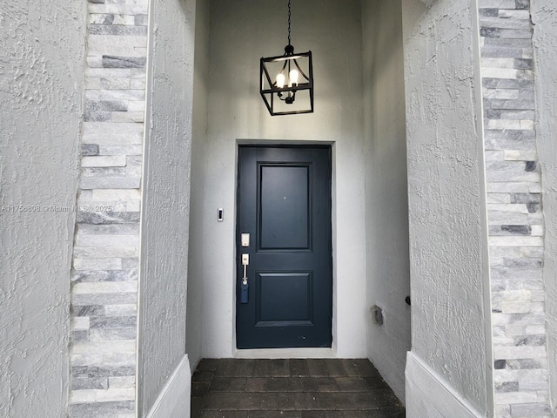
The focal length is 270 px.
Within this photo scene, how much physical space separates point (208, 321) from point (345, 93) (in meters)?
2.26

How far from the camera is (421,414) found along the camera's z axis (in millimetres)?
980

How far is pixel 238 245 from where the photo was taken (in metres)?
2.33

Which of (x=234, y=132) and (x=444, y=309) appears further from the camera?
(x=234, y=132)

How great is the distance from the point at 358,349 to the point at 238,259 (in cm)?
124

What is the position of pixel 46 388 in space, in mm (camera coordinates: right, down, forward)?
(-578, 448, 665)

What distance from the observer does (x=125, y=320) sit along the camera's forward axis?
0.77m

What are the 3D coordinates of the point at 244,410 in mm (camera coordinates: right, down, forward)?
(-200, 1175, 1556)

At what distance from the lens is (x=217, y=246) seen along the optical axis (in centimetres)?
222

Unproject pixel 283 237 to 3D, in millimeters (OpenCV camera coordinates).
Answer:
(42, 248, 2340)

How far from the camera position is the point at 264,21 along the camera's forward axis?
7.70 feet

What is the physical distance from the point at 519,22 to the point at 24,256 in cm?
149

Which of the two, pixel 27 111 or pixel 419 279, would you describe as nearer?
pixel 27 111

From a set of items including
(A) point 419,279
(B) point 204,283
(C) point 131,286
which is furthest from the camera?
(B) point 204,283

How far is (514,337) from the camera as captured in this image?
76 cm

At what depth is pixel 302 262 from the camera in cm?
233

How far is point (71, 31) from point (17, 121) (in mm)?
340

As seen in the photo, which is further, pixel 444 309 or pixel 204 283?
pixel 204 283

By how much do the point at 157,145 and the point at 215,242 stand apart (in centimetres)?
143

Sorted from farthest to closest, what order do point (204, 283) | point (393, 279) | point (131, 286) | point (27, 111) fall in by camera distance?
1. point (204, 283)
2. point (393, 279)
3. point (131, 286)
4. point (27, 111)

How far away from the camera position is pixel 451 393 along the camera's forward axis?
0.87 meters

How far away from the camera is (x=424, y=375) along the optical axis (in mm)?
996

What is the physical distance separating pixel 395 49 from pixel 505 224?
5.00 ft
